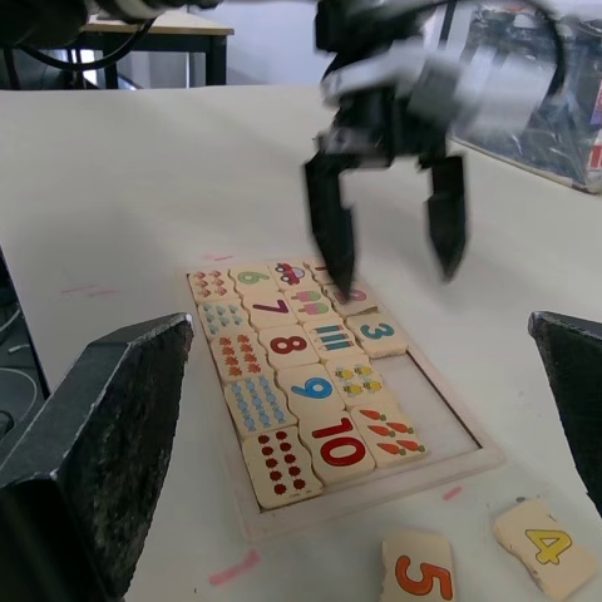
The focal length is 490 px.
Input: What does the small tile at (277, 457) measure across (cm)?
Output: 2.7
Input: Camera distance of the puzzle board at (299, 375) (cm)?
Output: 26.3
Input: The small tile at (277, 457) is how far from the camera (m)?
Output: 0.219
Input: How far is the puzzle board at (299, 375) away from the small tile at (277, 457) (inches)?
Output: 2.1
